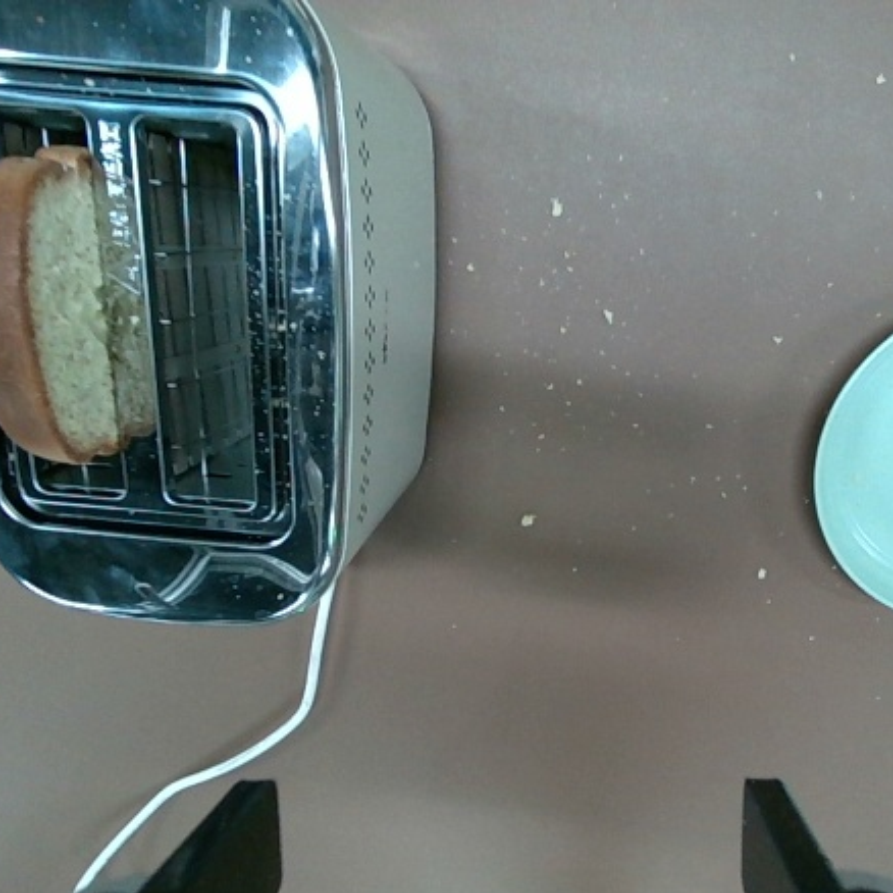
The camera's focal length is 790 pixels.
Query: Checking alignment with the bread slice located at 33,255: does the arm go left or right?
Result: left
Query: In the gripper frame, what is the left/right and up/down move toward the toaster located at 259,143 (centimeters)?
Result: left by 9.1 cm; up by 17.1 cm
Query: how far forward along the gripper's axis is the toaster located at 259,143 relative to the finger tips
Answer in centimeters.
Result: approx. 11.2 cm
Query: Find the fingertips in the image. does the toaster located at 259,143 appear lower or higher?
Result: higher
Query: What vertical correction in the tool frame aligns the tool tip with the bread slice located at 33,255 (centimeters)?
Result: up by 12.9 cm
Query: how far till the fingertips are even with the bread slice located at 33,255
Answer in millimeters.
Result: approx. 87 mm
